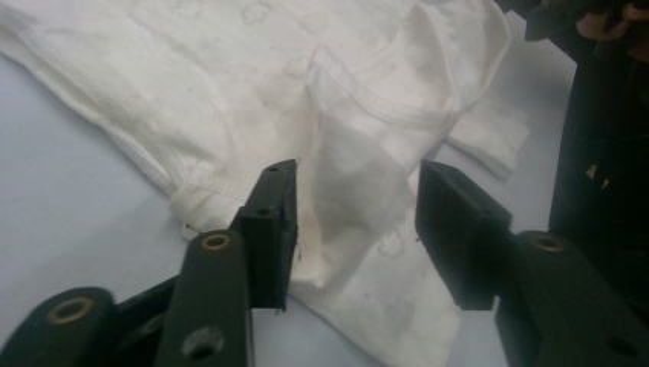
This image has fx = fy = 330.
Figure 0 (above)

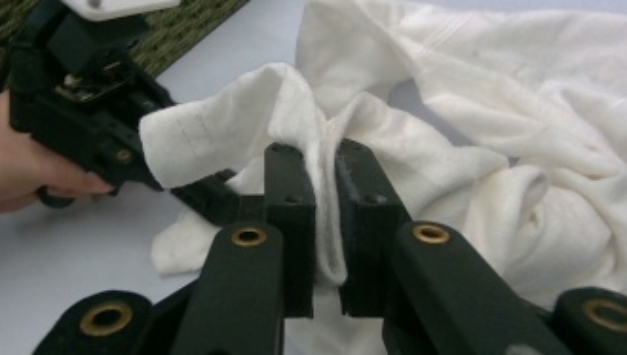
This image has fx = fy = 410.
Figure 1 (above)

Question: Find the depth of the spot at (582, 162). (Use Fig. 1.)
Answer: 0.184 metres

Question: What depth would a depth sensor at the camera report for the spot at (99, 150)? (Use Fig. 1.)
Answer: 0.199 metres

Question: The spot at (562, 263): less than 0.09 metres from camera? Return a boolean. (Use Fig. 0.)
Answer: true

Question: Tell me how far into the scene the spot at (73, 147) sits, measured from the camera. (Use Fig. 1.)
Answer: 0.199 metres

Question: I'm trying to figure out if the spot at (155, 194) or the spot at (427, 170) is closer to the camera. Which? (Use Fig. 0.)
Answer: the spot at (427, 170)

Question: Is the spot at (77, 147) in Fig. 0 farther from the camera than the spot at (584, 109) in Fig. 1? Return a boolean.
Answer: false

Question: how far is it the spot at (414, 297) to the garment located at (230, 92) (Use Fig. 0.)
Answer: 0.137 metres

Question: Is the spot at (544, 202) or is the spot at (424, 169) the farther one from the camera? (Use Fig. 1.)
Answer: the spot at (544, 202)

